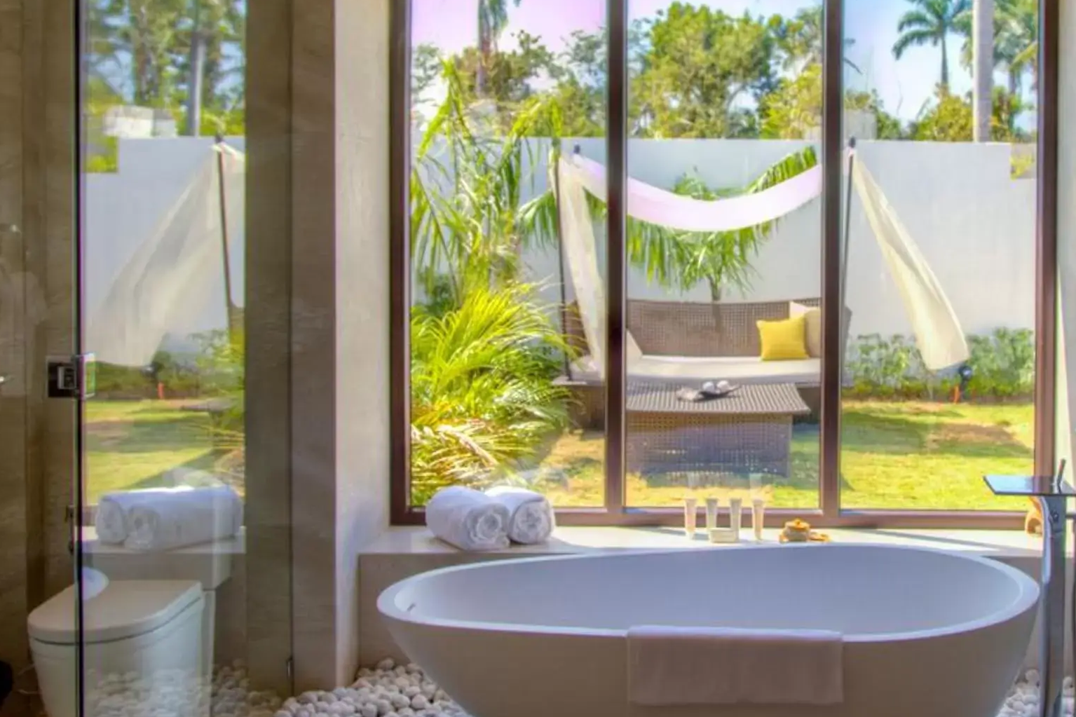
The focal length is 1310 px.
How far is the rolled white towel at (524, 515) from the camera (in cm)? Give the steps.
Edge pixels: (485, 491), (549, 539)
Actual size ≈ 26.2 cm
Apparent size = √((549 − 485)² + (539 − 491)²) = 80 px
Depth = focal length × actual size / apparent size = 1310 × 26.2 / 80 = 429.0 cm
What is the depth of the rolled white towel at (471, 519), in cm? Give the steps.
Edge pixels: (425, 519), (508, 519)
Actual size ≈ 27.2 cm
Apparent size = 508 − 425 = 83 px
Depth = focal length × actual size / apparent size = 1310 × 27.2 / 83 = 429.3 cm
